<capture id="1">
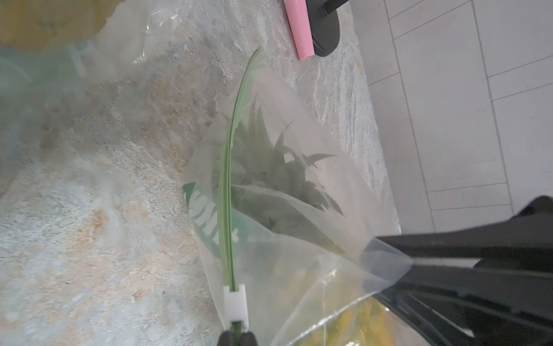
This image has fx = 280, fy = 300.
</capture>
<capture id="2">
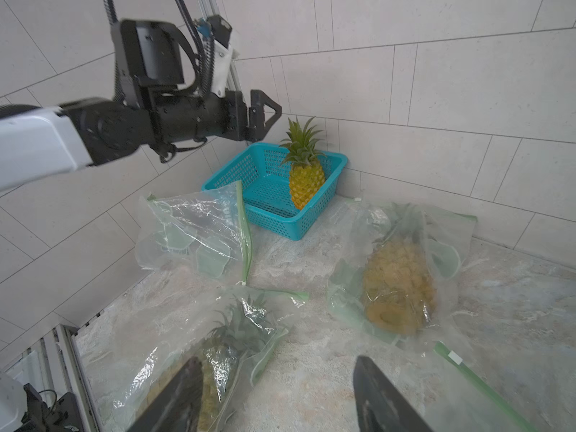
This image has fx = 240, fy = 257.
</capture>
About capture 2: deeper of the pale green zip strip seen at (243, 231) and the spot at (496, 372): The pale green zip strip seen at (243, 231)
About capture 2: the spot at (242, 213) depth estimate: 23.3 inches
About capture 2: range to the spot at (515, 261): 18.4 inches
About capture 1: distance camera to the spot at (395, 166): 25.1 inches
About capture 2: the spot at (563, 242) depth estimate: 17.4 inches
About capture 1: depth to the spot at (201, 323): 9.0 inches
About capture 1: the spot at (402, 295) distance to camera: 5.9 inches
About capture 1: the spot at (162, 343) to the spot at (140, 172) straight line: 5.1 inches
